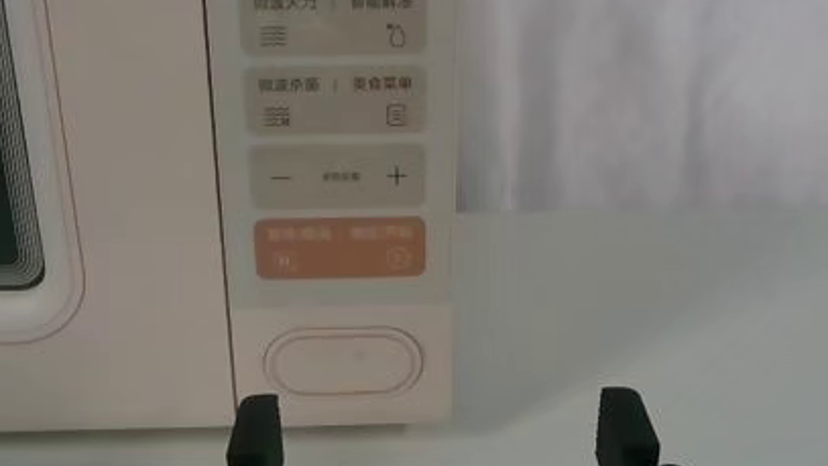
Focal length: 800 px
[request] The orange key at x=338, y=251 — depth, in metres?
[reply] The orange key at x=338, y=251 has a depth from the camera of 0.277 m.
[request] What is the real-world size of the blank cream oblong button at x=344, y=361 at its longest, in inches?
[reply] The length of the blank cream oblong button at x=344, y=361 is about 2.2 in.
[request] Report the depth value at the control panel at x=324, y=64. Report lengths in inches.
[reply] From where the picture was taken, the control panel at x=324, y=64 is about 10.1 in away.
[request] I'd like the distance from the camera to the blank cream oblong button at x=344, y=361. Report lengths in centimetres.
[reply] Looking through the camera, the blank cream oblong button at x=344, y=361 is about 29.2 cm away.
